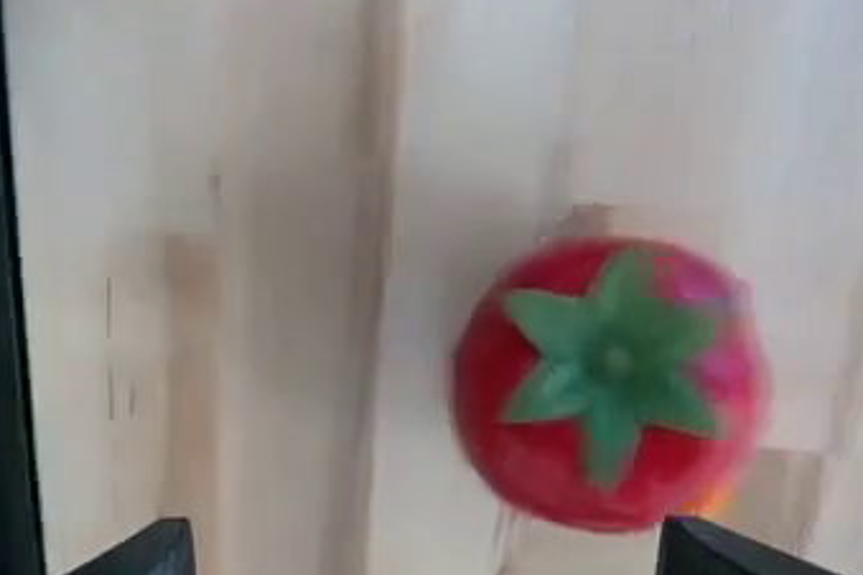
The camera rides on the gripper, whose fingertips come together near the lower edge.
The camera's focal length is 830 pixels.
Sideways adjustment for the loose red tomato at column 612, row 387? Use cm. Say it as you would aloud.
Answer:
Four centimetres right
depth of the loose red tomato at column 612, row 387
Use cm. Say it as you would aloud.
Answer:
Sixteen centimetres
